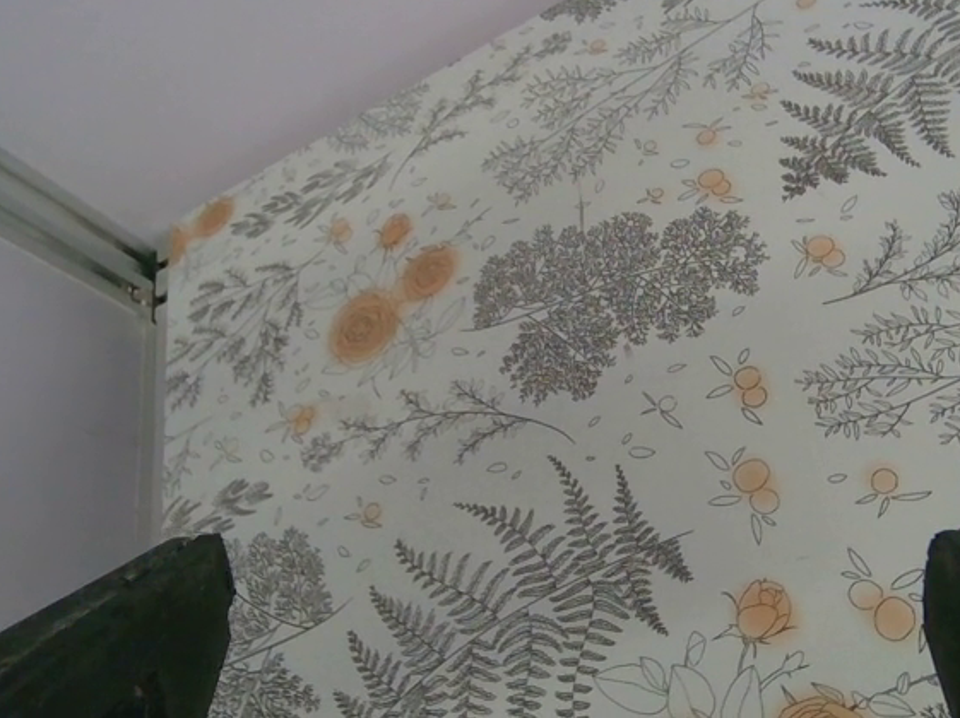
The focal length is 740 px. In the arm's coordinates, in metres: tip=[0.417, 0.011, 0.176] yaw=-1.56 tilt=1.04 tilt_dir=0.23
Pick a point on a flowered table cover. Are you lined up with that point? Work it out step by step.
Flowered table cover: at (770, 284)
Spot straight below the gripper: (766, 686)
Error right in the picture ≈ 0.023 m
Error up in the picture ≈ 0.140 m
Picture right, in the arm's axes = (cos(yaw), sin(yaw)) = (cos(-1.56), sin(-1.56)) = (0.011, -1.000)
Picture up, in the arm's axes = (-sin(yaw), cos(yaw)) = (1.000, 0.011)
Move = error right * picture right + error up * picture up = 0.023 * (0.011, -1.000) + 0.140 * (1.000, 0.011) = (0.140, -0.021) m
New position = tip + move = (0.417, 0.011) + (0.140, -0.021) = (0.557, -0.010) m
Length of the move = sqrt(0.140^2 + (-0.021)^2) = 0.142 m
Lined up (within 0.02 m)? 0.142 >= 0.02, so no
